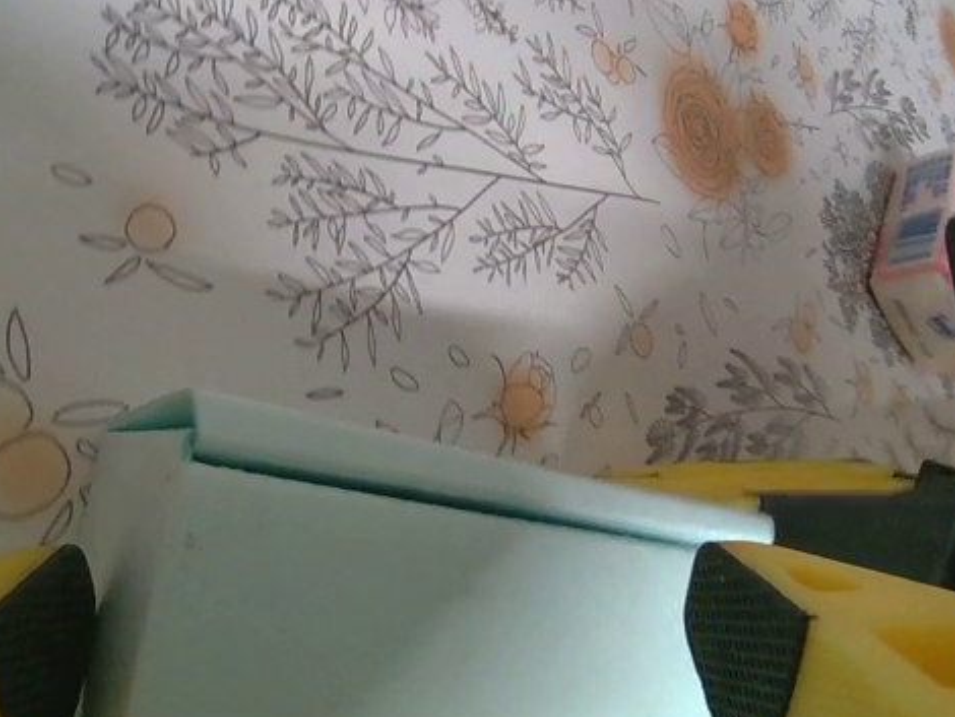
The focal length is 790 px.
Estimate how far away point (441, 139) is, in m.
0.173
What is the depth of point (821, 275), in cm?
27.6
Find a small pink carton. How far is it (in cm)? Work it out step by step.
Pixel: (939, 183)
Edge pixels: (915, 361), (939, 153)
Span in the image = √((939 - 915)² + (361 - 153)²) = 209 px
Physical span ≈ 8.5 cm
Distance from the camera = focal length × physical span / span in the image = 790 × 8.5 / 209 = 32.1 cm
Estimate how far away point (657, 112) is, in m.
0.228
